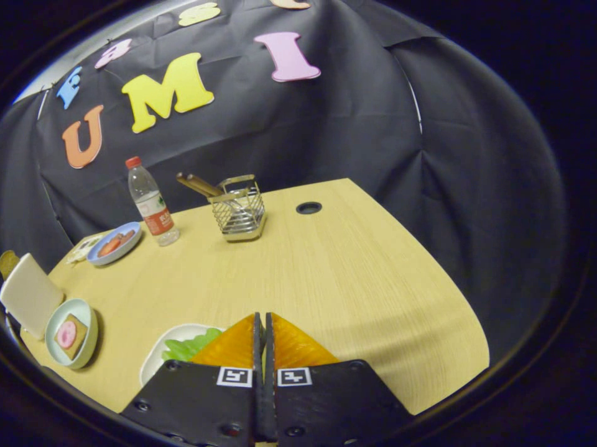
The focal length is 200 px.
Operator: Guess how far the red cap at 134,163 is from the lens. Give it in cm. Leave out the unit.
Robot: 28.7
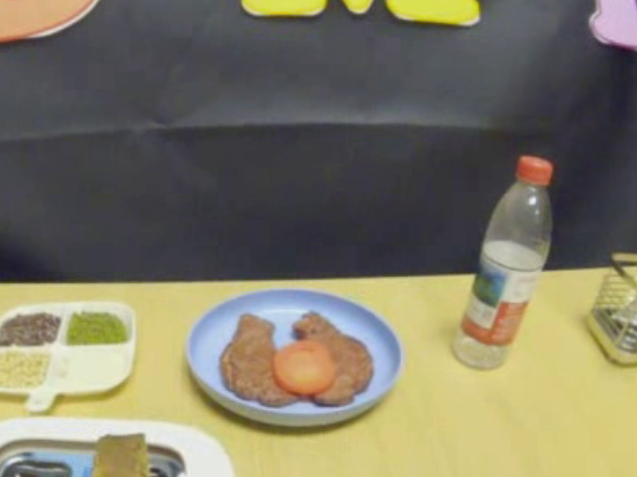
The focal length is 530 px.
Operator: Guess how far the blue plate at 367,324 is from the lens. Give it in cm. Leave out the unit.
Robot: 55.8
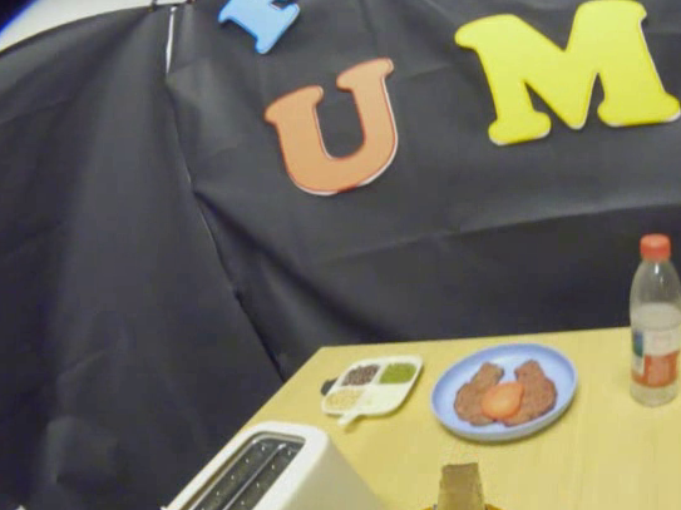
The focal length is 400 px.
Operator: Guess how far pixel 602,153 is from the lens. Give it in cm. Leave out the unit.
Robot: 59.2
